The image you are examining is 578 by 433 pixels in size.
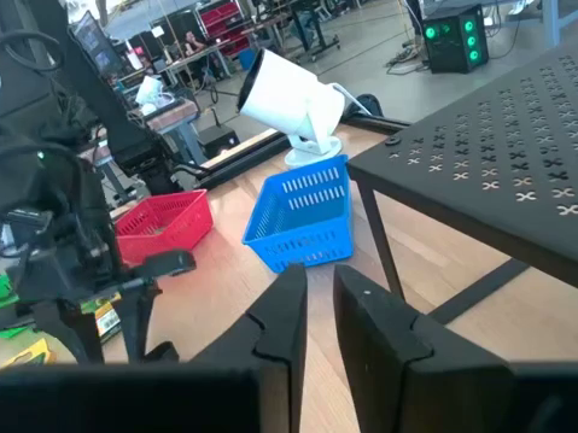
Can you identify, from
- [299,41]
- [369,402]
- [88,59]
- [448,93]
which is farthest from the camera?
[299,41]

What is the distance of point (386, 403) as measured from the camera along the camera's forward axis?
0.069 metres

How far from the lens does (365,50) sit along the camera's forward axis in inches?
192.80

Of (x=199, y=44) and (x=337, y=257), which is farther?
(x=199, y=44)

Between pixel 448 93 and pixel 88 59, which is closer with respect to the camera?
pixel 88 59

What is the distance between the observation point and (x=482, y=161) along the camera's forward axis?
175 millimetres

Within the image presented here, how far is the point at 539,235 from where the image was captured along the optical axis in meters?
0.124

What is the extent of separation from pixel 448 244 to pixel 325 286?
0.403 ft

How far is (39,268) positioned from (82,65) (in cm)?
39.3

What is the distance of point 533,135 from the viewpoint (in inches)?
6.95

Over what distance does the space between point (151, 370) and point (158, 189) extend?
2.344 feet

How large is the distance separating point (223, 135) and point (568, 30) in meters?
2.740

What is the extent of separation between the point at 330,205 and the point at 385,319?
17.16 inches

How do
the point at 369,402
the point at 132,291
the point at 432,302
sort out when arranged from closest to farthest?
the point at 369,402, the point at 432,302, the point at 132,291

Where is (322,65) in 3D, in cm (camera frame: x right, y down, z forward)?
(44.4, -198.7, 513.8)

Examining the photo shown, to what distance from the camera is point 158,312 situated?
0.458 metres

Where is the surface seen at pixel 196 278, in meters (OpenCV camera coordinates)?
(-0.117, 0.077, 0.492)

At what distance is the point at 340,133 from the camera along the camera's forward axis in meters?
0.727

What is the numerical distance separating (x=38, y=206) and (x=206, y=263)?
0.800 ft

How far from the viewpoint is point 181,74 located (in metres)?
4.374

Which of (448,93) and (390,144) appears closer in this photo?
(390,144)

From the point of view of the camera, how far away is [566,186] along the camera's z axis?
13.9 centimetres

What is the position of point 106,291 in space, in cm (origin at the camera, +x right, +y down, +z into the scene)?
(-15.8, 6.5, 33.9)
